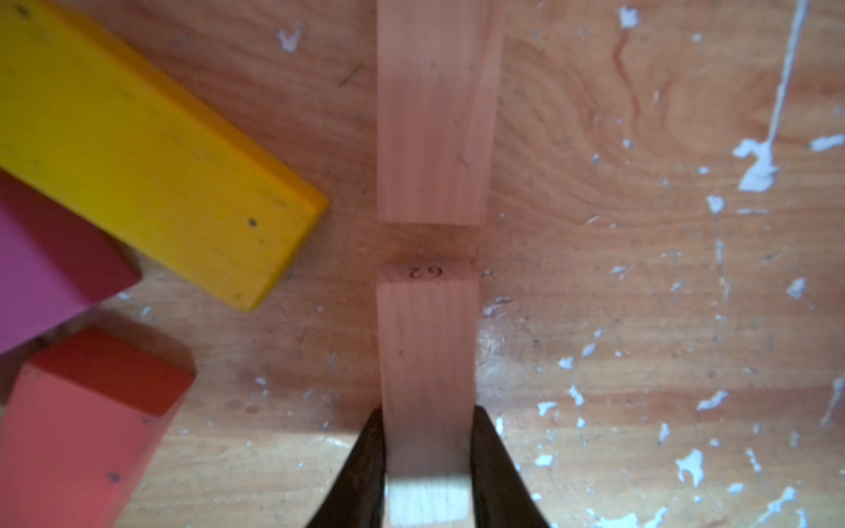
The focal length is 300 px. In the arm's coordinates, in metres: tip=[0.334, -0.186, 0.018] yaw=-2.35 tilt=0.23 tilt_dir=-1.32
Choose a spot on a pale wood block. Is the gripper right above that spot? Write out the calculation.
Pale wood block: at (428, 348)
Spot straight below the gripper: (427, 422)
Offset right in the image ~ -0.001 m
Offset up in the image ~ 0.034 m
Image right, in the arm's axes = (cos(yaw), sin(yaw)) = (cos(-2.35), sin(-2.35)) = (-0.703, -0.711)
Image up, in the arm's axes = (-sin(yaw), cos(yaw)) = (0.711, -0.703)
Move = offset right * image right + offset up * image up = -0.001 * (-0.703, -0.711) + 0.034 * (0.711, -0.703) = (0.025, -0.023) m
New position = tip + move = (0.334, -0.186) + (0.025, -0.023) = (0.359, -0.209) m
Length of the move = sqrt(0.025**2 + (-0.023)**2) = 0.034 m
Lined up (within 0.02 m)? 0.034 >= 0.02, so no
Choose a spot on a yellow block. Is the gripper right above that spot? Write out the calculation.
Yellow block: at (150, 152)
Spot straight below the gripper: (427, 422)
Offset right in the image ~ -0.055 m
Offset up in the image ~ 0.077 m
Image right, in the arm's axes = (cos(yaw), sin(yaw)) = (cos(-2.35), sin(-2.35)) = (-0.703, -0.711)
Image up, in the arm's axes = (-sin(yaw), cos(yaw)) = (0.711, -0.703)
Move = offset right * image right + offset up * image up = -0.055 * (-0.703, -0.711) + 0.077 * (0.711, -0.703) = (0.093, -0.015) m
New position = tip + move = (0.334, -0.186) + (0.093, -0.015) = (0.427, -0.201) m
Length of the move = sqrt(0.093**2 + (-0.015)**2) = 0.094 m
Lined up (within 0.02 m)? 0.094 >= 0.02, so no
